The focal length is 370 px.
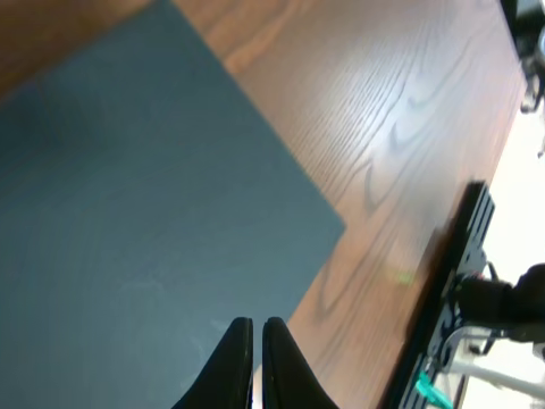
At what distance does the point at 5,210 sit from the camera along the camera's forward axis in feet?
0.47

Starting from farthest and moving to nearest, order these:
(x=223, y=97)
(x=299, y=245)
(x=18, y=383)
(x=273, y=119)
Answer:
(x=273, y=119) > (x=299, y=245) > (x=223, y=97) > (x=18, y=383)

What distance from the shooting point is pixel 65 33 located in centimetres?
23.4

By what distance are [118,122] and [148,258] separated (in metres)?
0.07

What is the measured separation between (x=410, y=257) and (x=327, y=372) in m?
0.20

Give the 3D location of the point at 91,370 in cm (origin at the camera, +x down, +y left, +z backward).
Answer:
(7.5, 8.1, -16.1)

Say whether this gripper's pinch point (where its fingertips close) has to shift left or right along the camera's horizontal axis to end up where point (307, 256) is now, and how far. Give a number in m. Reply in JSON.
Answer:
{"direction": "right", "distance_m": 0.028}

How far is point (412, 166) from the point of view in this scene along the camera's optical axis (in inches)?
19.92

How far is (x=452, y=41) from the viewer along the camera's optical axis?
1.941ft

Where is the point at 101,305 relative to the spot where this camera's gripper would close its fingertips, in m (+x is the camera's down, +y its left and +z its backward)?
(0.012, 0.072, -0.069)

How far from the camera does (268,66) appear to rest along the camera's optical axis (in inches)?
13.62

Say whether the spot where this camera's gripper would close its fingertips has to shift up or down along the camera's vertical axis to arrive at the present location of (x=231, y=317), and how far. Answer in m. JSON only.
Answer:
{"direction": "down", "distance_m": 0.030}

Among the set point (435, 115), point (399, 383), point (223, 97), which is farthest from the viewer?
point (435, 115)

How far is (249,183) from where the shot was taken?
218 millimetres

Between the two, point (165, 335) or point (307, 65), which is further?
point (307, 65)

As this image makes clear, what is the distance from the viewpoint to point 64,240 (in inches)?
6.09

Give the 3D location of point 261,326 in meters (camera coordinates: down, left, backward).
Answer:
(0.073, 0.007, -0.219)

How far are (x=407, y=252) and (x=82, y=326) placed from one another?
424 millimetres

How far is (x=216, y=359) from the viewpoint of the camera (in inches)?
2.73

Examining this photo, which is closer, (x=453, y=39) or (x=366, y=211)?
(x=366, y=211)

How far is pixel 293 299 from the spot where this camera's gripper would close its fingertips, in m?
0.14

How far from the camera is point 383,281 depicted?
1.494 ft

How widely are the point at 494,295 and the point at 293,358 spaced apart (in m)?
0.49

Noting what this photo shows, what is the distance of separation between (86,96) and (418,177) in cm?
45.2

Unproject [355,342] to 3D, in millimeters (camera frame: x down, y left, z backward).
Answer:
(156, -94, -420)

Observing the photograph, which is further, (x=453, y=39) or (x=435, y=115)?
(x=453, y=39)

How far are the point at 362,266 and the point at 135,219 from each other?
0.31 metres
